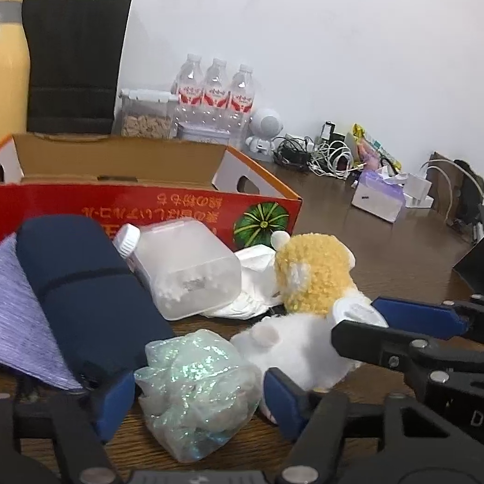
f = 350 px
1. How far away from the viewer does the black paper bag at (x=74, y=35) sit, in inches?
Along the camera's viewing axis, the black paper bag at (x=74, y=35) is 19.3 inches out.
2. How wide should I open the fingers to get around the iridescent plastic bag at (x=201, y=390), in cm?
The iridescent plastic bag at (x=201, y=390) is approximately 6.2 centimetres in width.
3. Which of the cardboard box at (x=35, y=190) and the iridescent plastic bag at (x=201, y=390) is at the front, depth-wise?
Between the cardboard box at (x=35, y=190) and the iridescent plastic bag at (x=201, y=390), the lens is nearest to the iridescent plastic bag.
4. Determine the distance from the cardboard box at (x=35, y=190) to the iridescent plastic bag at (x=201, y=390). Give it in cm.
The cardboard box at (x=35, y=190) and the iridescent plastic bag at (x=201, y=390) are 20.3 centimetres apart.
